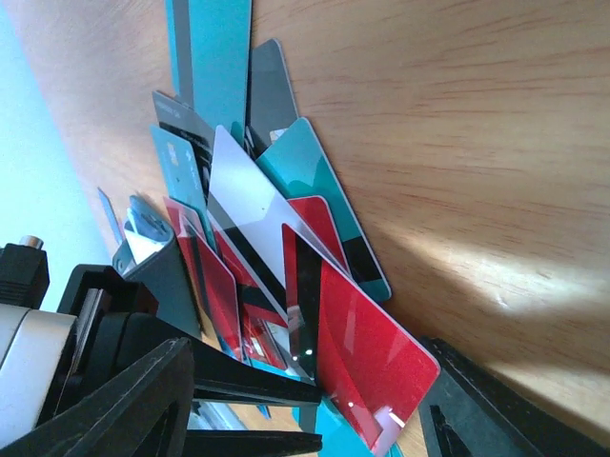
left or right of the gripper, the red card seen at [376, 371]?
Right.
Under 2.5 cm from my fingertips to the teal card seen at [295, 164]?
No.
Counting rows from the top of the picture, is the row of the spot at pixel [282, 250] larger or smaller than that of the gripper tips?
Smaller.
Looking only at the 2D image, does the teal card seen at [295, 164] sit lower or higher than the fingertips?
Higher.
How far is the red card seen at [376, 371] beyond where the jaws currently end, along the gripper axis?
0.9 cm.
